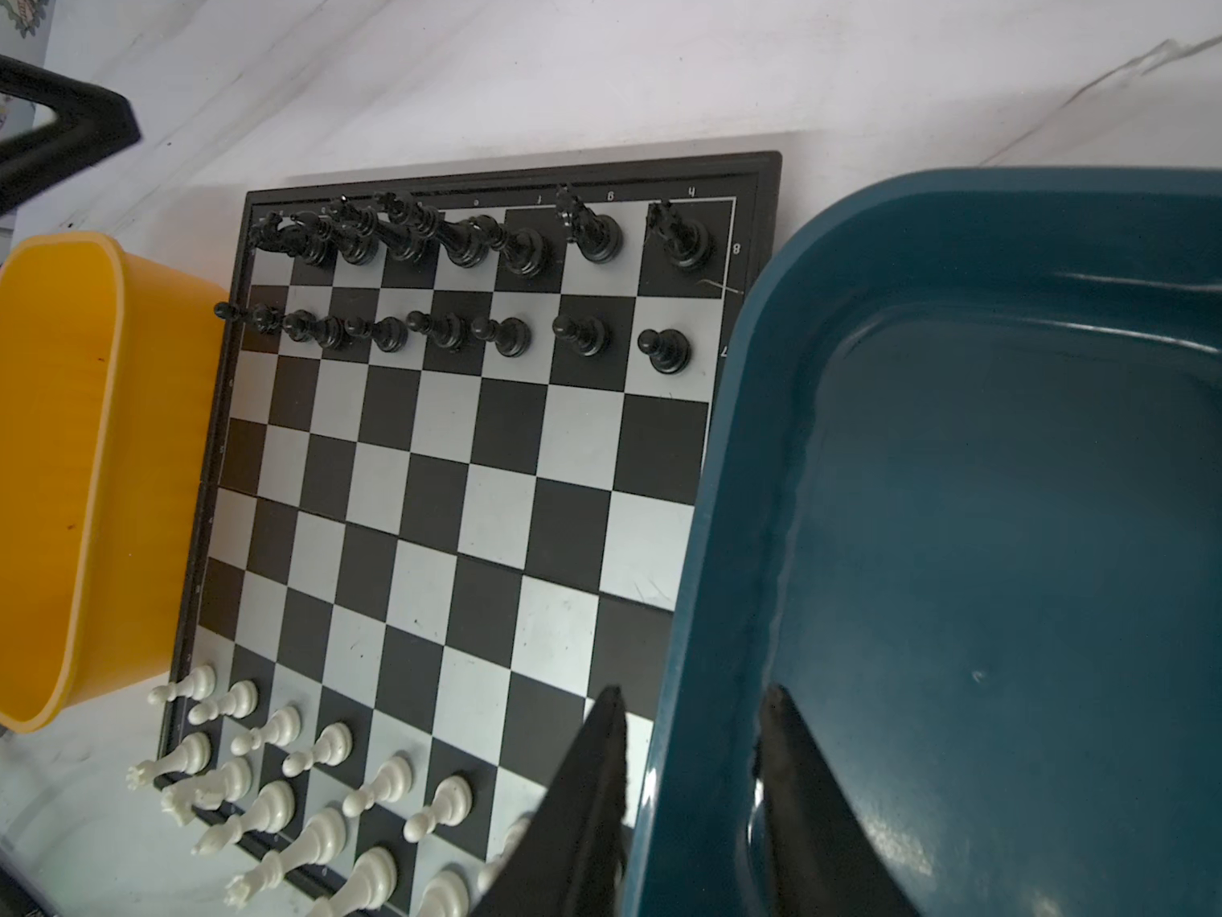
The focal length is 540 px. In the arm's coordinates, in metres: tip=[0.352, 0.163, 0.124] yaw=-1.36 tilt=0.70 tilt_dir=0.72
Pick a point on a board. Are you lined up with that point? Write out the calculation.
Board: at (436, 557)
Spot straight below the gripper: (795, 598)
Gap right in the image ≈ -0.153 m
Gap up in the image ≈ 0.008 m
Image right, in the arm's axes = (cos(yaw), sin(yaw)) = (cos(-1.36), sin(-1.36)) = (0.209, -0.978)
Image up, in the arm's axes = (-sin(yaw), cos(yaw)) = (0.978, 0.209)
Move = gap right × image right + gap up × image up = -0.153 × (0.209, -0.978) + 0.008 × (0.978, 0.209) = (-0.024, 0.151) m
Goal = tip + move = (0.352, 0.163) + (-0.024, 0.151) = (0.328, 0.314) m
Length of the move = √((-0.024)² + 0.151²) = 0.153 m
Lined up (within 0.02 m)? 0.153 ≥ 0.02, so no
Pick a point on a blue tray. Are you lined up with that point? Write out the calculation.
Blue tray: at (1085, 532)
Spot straight below the gripper: (795, 598)
Gap right in the image ≈ 0.089 m
Gap up in the image ≈ 0.024 m
Image right, in the arm's axes = (cos(yaw), sin(yaw)) = (cos(-1.36), sin(-1.36)) = (0.209, -0.978)
Image up, in the arm's axes = (-sin(yaw), cos(yaw)) = (0.978, 0.209)
Move = gap right × image right + gap up × image up = 0.089 × (0.209, -0.978) + 0.024 × (0.978, 0.209) = (0.042, -0.082) m
Goal = tip + move = (0.352, 0.163) + (0.042, -0.082) = (0.394, 0.081) m
Length of the move = √(0.042² + (-0.082)²) = 0.092 m
Lined up (within 0.02 m)? 0.092 ≥ 0.02, so no
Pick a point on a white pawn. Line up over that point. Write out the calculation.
White pawn: at (190, 758)
Spot straight below the gripper: (795, 598)
Gap right in the image ≈ -0.309 m
Gap up in the image ≈ -0.093 m
Image right, in the arm's axes = (cos(yaw), sin(yaw)) = (cos(-1.36), sin(-1.36)) = (0.209, -0.978)
Image up, in the arm's axes = (-sin(yaw), cos(yaw)) = (0.978, 0.209)
Move = gap right × image right + gap up × image up = -0.309 × (0.209, -0.978) + (-0.093) × (0.978, 0.209) = (-0.156, 0.283) m
Goal = tip + move = (0.352, 0.163) + (-0.156, 0.283) = (0.196, 0.446) m
Length of the move = √((-0.156)² + 0.283²) = 0.323 m
Lined up to begin with (within 0.02 m)? 0.323 ≥ 0.02, so no
